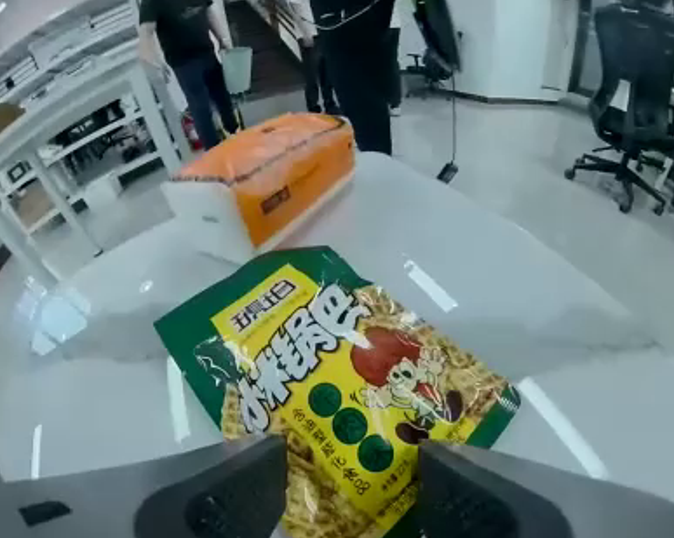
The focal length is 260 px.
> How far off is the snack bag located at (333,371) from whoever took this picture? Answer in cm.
Approx. 12 centimetres.
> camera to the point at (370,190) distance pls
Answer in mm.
Approx. 270 millimetres.
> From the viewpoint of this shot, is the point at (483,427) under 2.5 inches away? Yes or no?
No.
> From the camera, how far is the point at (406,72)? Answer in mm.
Approx. 3553 millimetres.
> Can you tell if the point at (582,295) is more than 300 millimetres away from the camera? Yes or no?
No.
